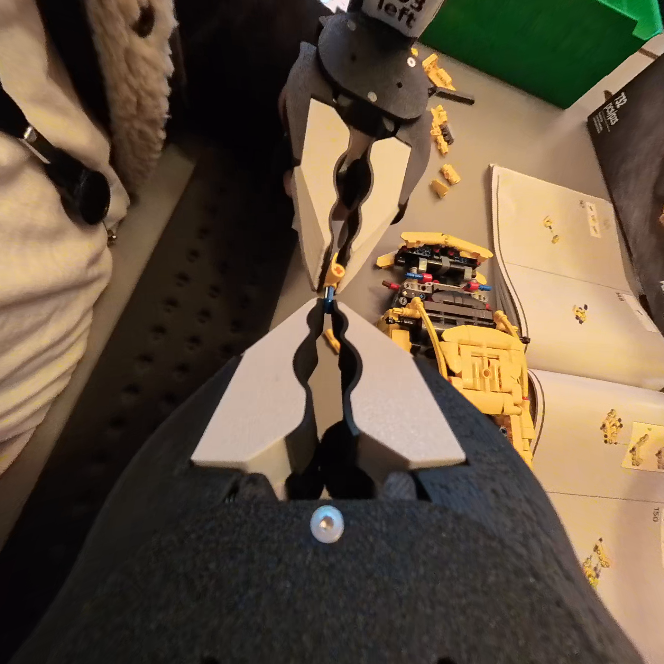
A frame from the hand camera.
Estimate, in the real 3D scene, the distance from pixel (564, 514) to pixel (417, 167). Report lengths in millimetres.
320mm
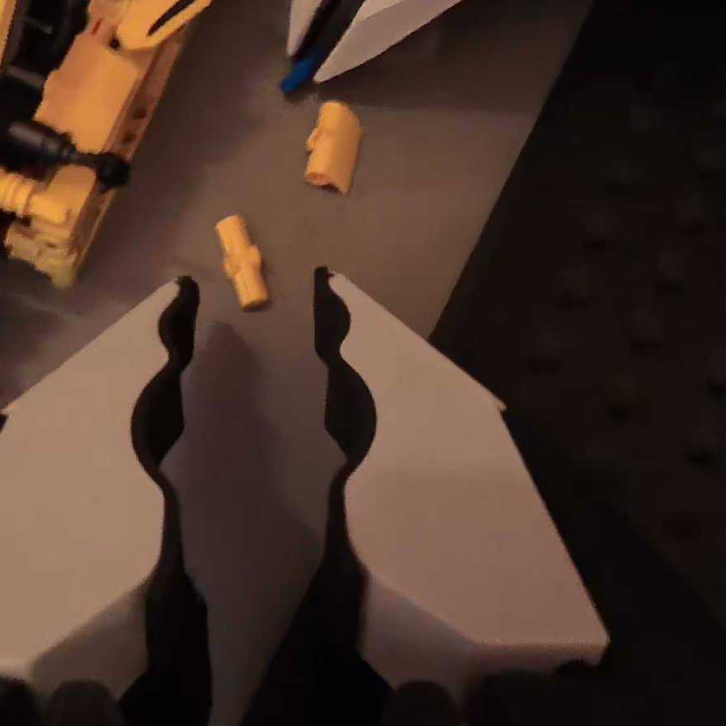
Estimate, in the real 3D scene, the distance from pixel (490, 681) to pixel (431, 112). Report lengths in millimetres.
186mm
